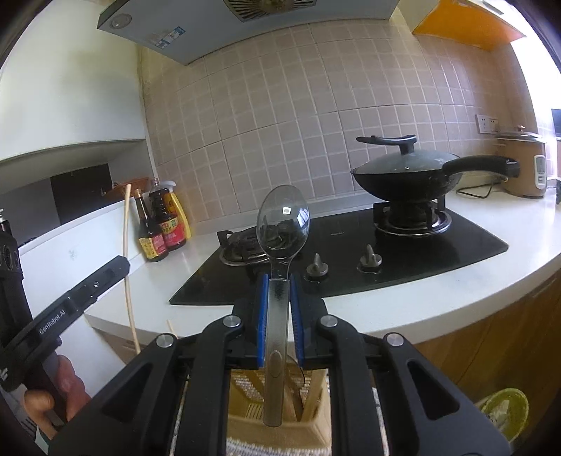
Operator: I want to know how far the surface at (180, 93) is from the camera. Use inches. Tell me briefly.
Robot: 28.2 in or so.
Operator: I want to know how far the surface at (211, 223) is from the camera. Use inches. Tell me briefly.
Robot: 34.9 in or so.
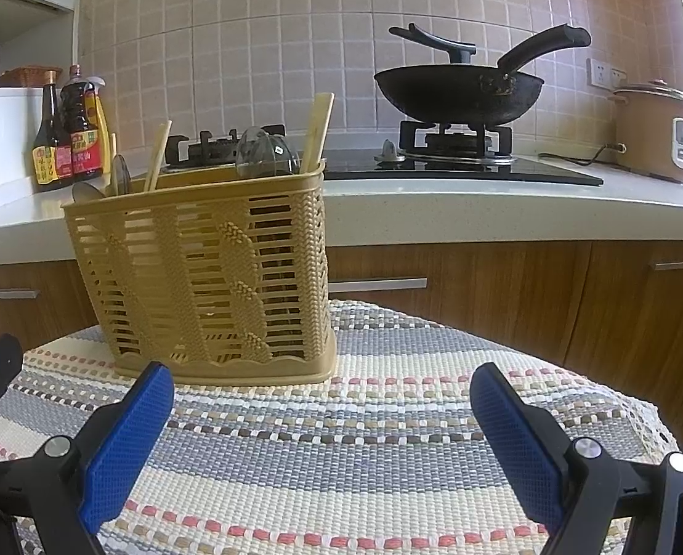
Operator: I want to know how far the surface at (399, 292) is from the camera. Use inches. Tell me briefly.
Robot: 15.3 in or so.
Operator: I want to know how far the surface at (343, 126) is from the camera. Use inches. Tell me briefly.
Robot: 34.2 in or so.
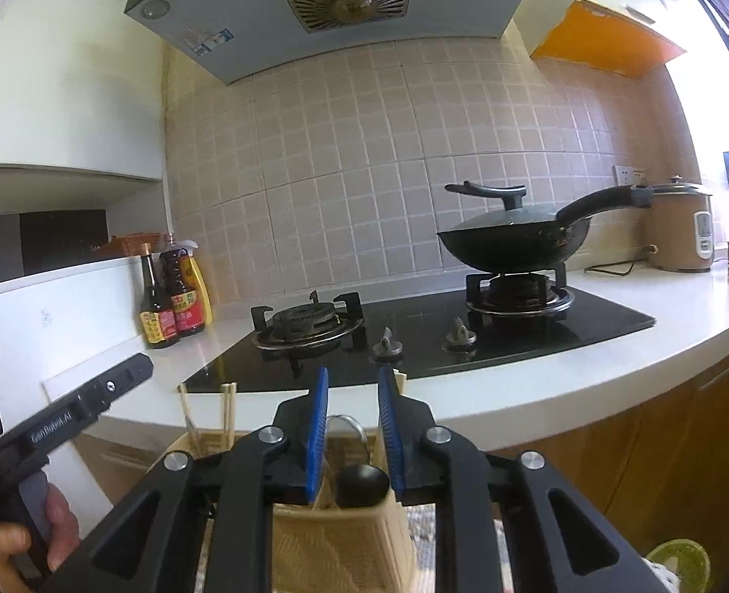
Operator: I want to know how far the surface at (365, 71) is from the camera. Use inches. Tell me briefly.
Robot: 28.4 in or so.
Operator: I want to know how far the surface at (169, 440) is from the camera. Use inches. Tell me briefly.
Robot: 11.7 in or so.
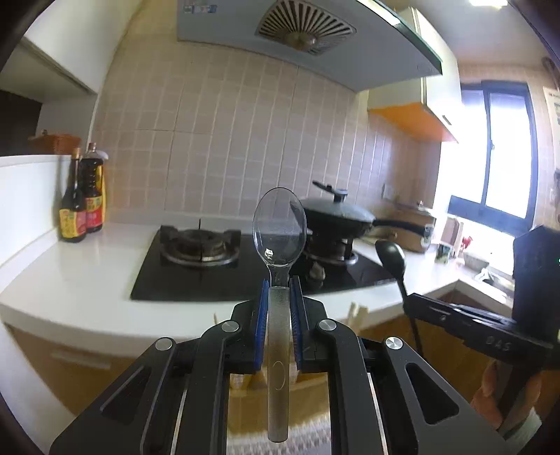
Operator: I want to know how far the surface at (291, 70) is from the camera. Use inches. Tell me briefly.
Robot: 29.1 in or so.
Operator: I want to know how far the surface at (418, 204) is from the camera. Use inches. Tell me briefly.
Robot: 39.8 in or so.
